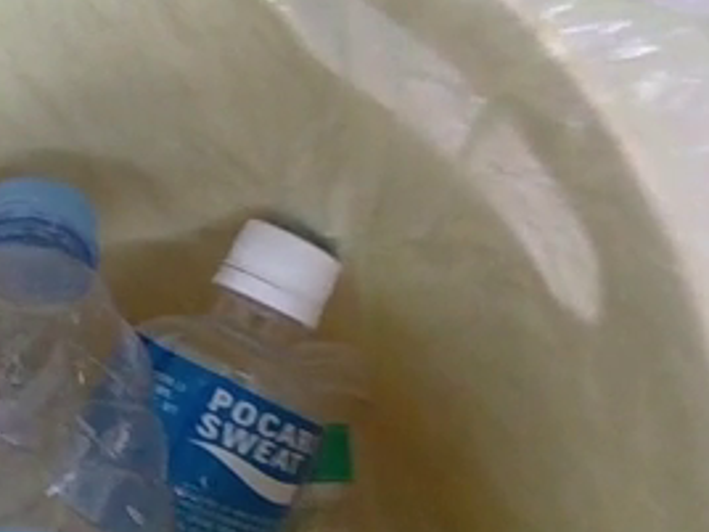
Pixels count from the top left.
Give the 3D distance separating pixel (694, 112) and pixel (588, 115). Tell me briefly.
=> My estimate is 0.6 inches.
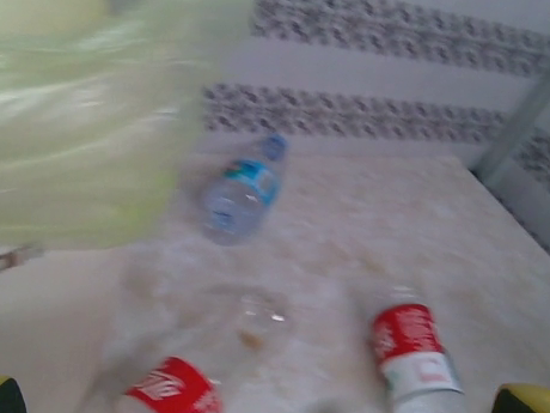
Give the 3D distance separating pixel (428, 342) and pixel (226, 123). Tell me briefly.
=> My estimate is 14.5 inches.
